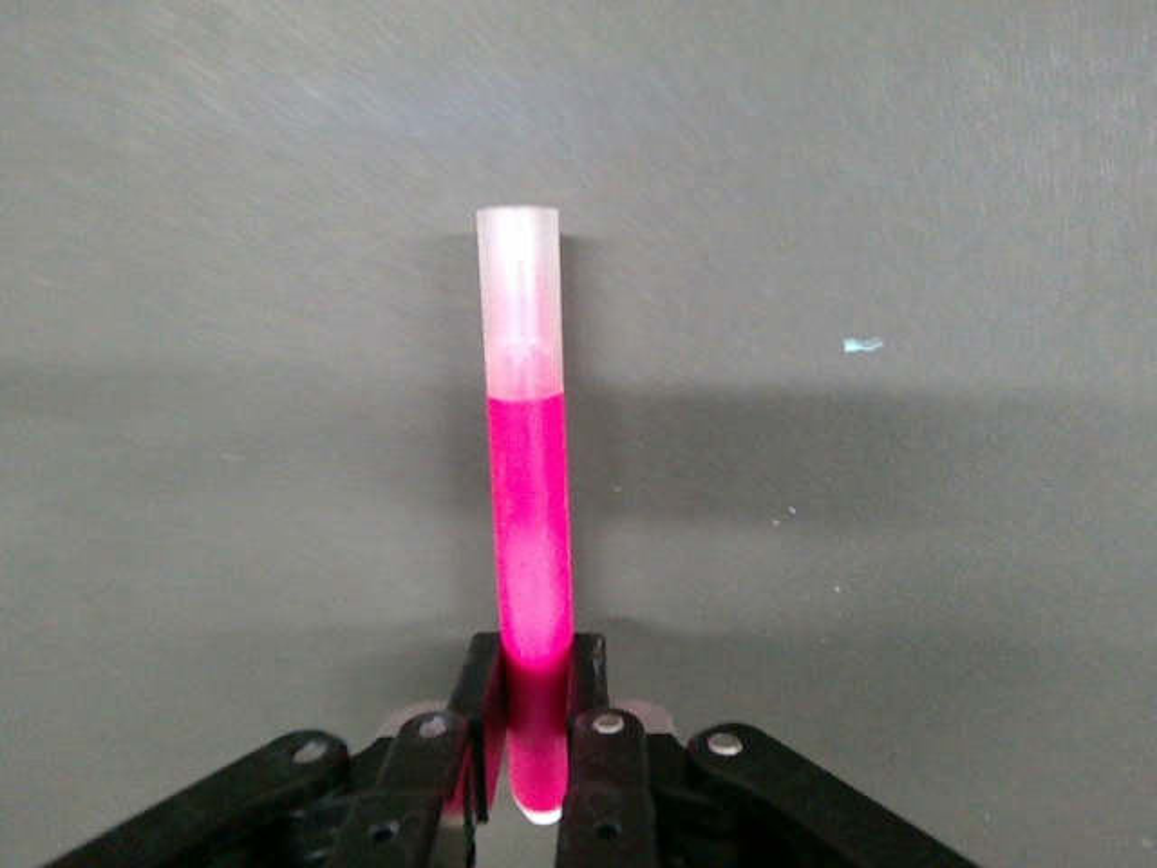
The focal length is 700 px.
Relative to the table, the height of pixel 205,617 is 0 inches.
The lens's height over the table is 6 inches.
